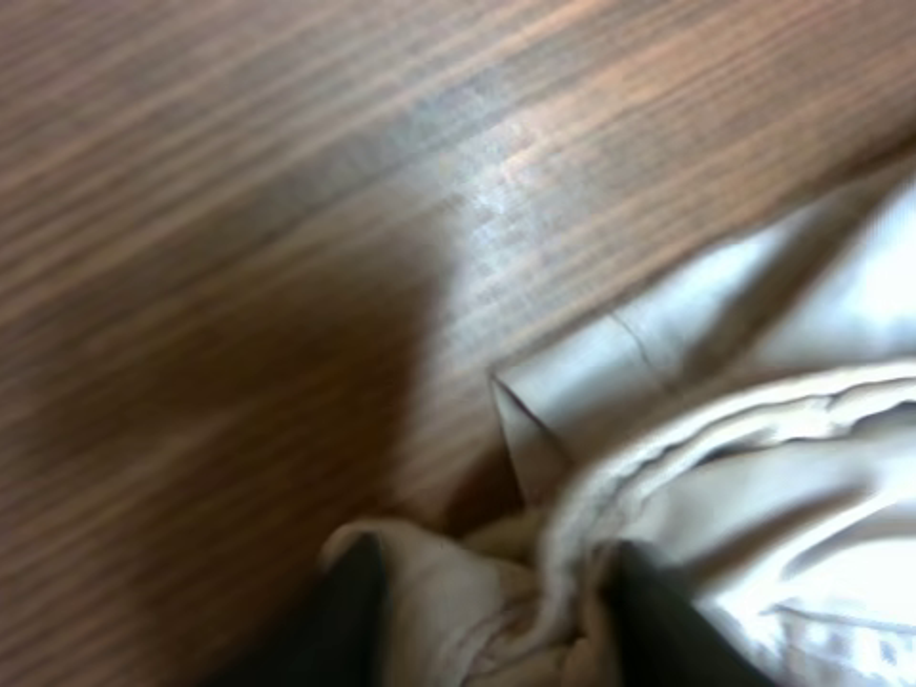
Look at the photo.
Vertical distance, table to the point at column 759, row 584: 1.3 inches.
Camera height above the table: 5.2 inches.
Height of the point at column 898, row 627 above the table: 1.3 inches.
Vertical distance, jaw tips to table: 1.7 inches.
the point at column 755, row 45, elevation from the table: 0.0 inches.
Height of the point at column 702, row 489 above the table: 1.1 inches.
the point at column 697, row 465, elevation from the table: 1.1 inches.
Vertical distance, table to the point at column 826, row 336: 0.9 inches.
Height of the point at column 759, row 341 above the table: 0.6 inches.
